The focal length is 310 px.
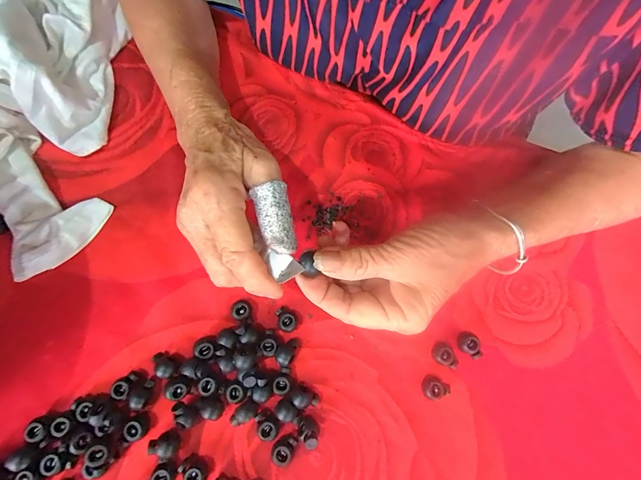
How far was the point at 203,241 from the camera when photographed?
18.6 cm

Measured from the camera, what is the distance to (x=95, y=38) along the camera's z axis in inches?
10.38

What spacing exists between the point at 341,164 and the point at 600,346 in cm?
25.4

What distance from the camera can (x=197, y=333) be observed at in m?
0.229

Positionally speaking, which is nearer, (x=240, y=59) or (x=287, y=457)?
(x=287, y=457)

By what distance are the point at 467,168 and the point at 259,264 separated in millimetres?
209

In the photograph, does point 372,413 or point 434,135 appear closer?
point 372,413

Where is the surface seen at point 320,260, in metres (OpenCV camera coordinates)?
(0.000, 0.012, 0.183)

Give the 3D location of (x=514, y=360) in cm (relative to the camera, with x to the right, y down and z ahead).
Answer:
(15.1, 9.4, 23.9)

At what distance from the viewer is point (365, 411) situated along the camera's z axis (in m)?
0.224

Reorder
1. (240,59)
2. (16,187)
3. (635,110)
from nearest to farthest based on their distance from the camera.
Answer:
(635,110) → (16,187) → (240,59)

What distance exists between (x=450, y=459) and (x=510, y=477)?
0.042 meters

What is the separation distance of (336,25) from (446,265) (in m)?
0.191

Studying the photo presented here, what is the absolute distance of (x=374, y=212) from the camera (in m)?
0.267

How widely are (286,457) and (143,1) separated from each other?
1.158 ft

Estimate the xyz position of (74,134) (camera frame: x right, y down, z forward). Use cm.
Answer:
(-20.4, -8.7, 25.4)

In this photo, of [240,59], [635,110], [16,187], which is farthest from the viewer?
[240,59]

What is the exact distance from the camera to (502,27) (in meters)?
0.188

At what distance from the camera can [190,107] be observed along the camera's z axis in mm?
212

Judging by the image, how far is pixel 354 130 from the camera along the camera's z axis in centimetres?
27.7

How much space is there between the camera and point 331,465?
213 mm

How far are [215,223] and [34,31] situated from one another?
0.238 metres

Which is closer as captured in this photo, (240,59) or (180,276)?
(180,276)
